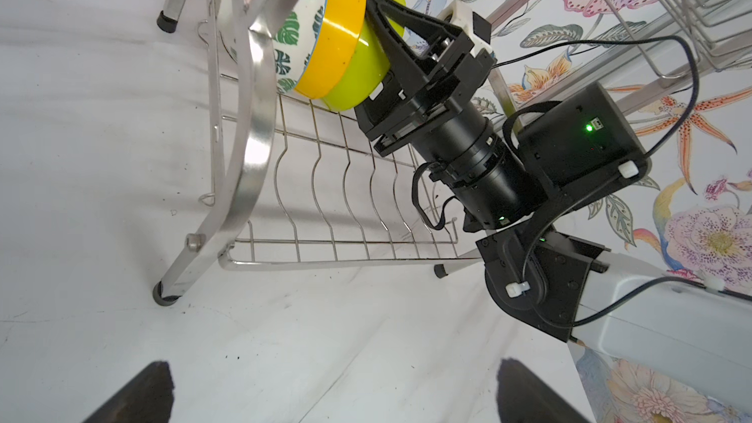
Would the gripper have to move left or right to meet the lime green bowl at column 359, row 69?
Right
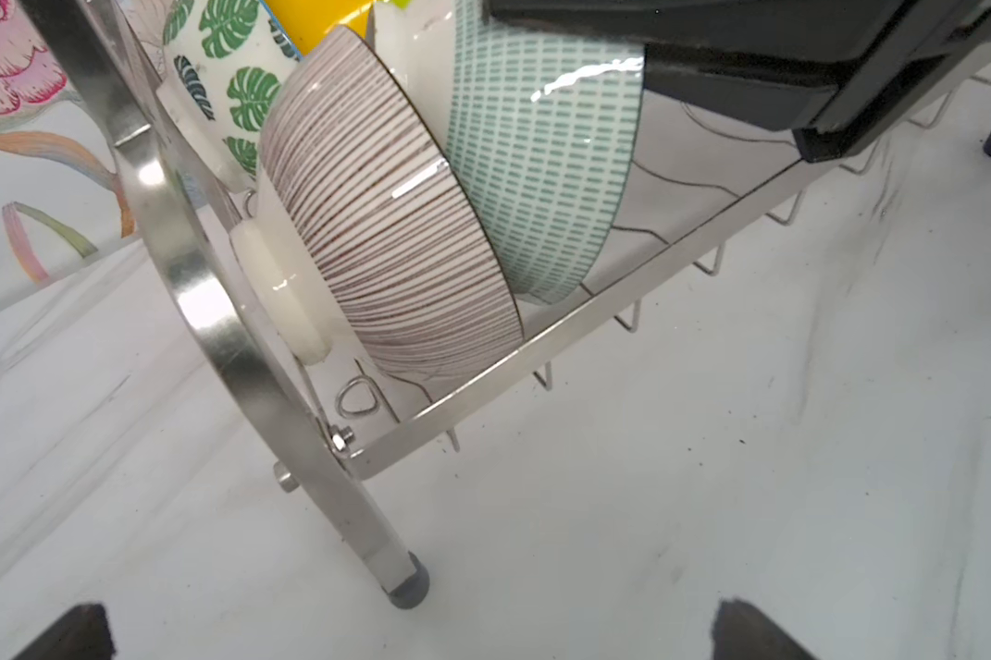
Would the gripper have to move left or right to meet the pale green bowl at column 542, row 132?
Right
